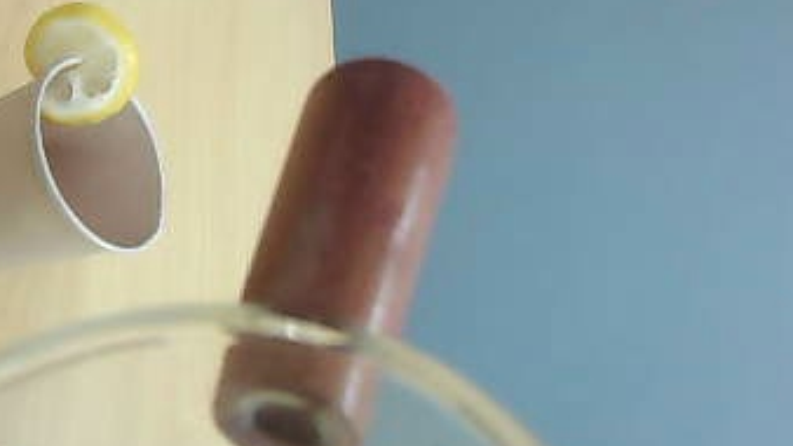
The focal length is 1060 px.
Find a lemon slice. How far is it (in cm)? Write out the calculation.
Pixel: (95, 88)
Endpoints: (66, 6), (100, 118)
Size in the image = sqrt((100 - 66)^2 + (118 - 6)^2) = 117 px
Actual size ≈ 4.2 cm
Distance from the camera = focal length * actual size / size in the image = 1060 * 4.2 / 117 = 38.1 cm
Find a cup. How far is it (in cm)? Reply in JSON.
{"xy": [1, 188], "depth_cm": 35.6}
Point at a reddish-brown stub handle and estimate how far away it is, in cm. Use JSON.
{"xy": [343, 240], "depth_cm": 10.4}
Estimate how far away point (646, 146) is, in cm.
202.5
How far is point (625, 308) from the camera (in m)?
1.881
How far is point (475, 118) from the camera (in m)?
2.267
